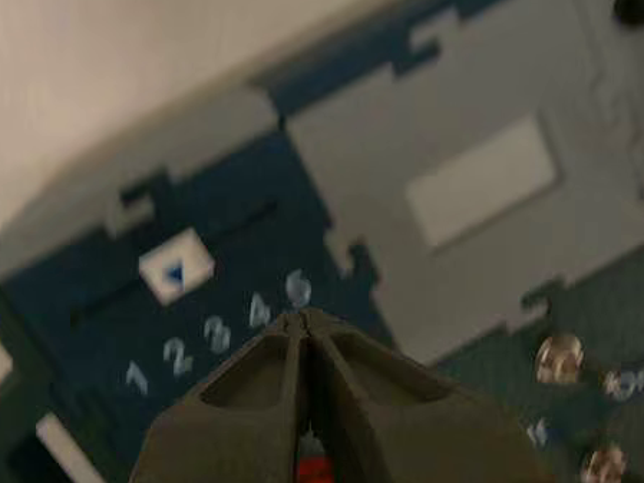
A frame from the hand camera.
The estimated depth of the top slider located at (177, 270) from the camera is 18.9 cm.
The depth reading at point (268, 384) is 9.7 cm.
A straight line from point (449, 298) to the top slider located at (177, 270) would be 9.2 cm long.
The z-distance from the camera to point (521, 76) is 19.9 cm.
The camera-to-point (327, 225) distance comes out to 19.7 cm.
